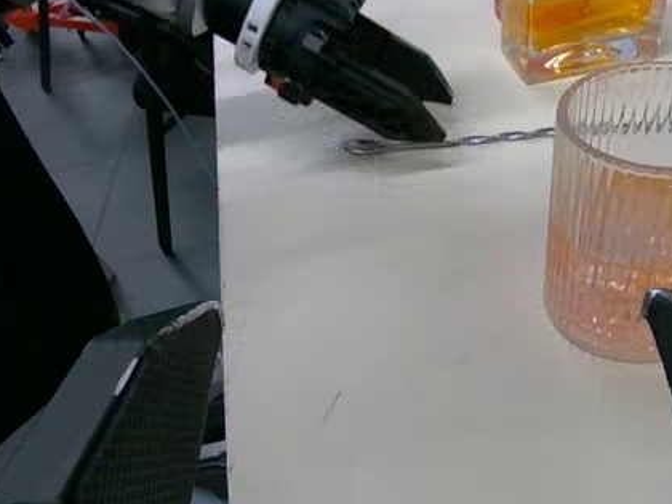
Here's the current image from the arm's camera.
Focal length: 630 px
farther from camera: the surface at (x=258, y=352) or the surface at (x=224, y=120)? The surface at (x=224, y=120).
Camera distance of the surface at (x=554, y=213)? 234 millimeters.
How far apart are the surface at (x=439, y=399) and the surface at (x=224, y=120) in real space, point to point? 260 millimeters.
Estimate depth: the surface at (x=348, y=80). 334 millimeters.
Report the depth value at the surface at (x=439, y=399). 250 millimeters.
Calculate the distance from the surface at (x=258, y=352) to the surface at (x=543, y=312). 128 millimeters.
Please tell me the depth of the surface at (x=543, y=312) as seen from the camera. 272 millimeters.
